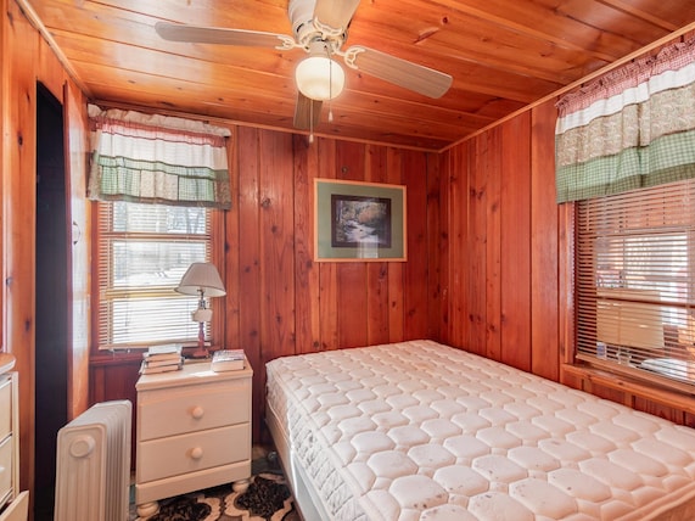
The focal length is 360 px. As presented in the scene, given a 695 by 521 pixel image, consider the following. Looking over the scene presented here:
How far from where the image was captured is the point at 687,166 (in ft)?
4.63

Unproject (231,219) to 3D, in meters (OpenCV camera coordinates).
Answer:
(-0.80, -0.28, 2.51)

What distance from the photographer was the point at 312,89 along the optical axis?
1.30 metres

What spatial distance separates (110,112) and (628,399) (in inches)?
128

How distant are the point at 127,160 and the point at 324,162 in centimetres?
131

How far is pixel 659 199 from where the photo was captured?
1.57 meters

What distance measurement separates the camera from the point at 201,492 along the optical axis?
6.54ft

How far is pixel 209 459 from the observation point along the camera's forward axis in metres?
1.94

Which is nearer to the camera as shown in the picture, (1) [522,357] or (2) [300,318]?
(1) [522,357]

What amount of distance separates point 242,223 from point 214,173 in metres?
0.38

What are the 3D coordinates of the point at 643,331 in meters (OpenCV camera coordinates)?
(1.40, 0.34, 1.63)

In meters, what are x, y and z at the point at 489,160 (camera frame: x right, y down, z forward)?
(1.05, -0.74, 2.56)

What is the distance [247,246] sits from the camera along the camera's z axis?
2.55 m

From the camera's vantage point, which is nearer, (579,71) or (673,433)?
(673,433)

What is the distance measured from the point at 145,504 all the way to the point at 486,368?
6.52 ft

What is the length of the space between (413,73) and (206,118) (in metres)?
1.67

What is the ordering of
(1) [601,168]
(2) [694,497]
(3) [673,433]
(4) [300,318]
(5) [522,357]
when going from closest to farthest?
(2) [694,497] → (3) [673,433] → (1) [601,168] → (5) [522,357] → (4) [300,318]

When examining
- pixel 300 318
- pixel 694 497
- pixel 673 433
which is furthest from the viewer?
pixel 300 318

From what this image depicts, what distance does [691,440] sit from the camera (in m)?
1.25

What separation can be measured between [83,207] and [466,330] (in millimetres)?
2682

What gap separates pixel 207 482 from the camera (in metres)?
1.92

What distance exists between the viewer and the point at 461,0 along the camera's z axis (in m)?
1.35

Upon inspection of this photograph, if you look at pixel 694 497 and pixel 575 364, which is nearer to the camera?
pixel 694 497
